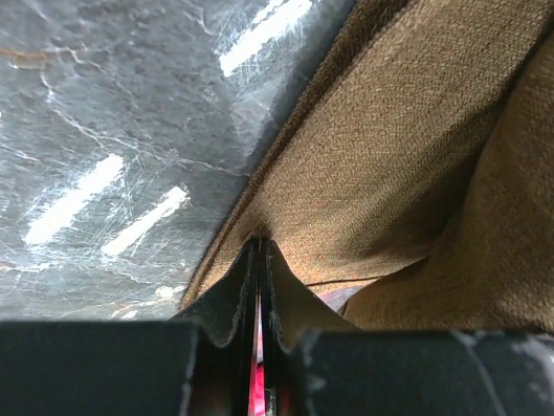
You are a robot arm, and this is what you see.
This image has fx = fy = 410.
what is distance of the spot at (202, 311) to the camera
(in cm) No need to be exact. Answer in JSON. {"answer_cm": 8}
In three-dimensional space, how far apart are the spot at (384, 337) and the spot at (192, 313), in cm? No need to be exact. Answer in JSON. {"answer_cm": 6}
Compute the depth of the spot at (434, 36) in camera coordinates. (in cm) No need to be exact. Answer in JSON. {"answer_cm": 8}
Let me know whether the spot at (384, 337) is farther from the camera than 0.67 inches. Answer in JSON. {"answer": true}
